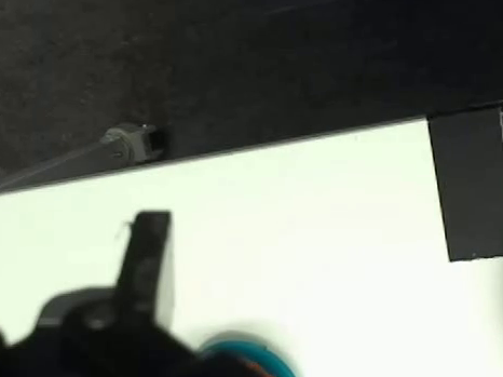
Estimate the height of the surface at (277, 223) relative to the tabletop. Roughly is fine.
The surface at (277, 223) is 0 millimetres above the tabletop.

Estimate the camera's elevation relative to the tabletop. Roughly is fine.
The camera is 571 millimetres above the tabletop.

